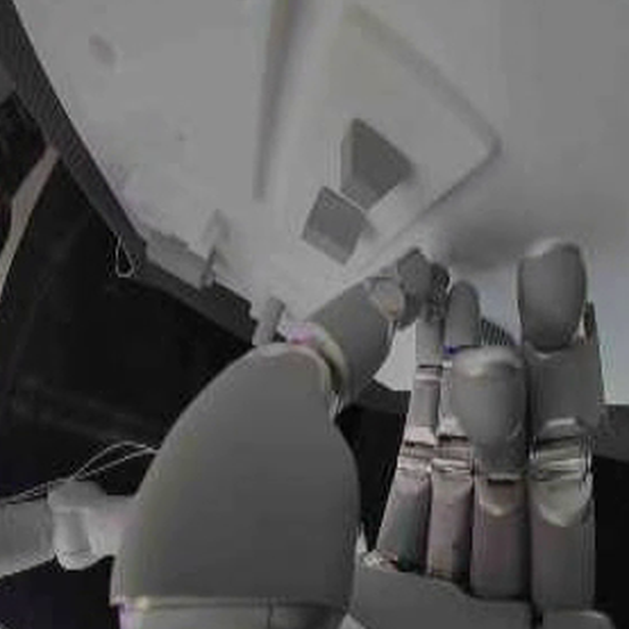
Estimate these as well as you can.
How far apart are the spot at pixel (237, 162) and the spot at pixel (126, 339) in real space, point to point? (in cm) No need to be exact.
around 71 centimetres

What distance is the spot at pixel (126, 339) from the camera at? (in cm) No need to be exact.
around 70 centimetres

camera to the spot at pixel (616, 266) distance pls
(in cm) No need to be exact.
around 8 centimetres

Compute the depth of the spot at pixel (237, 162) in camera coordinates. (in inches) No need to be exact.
around 6 inches

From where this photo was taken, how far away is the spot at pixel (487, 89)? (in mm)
around 68 millimetres

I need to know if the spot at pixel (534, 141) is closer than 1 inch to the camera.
no

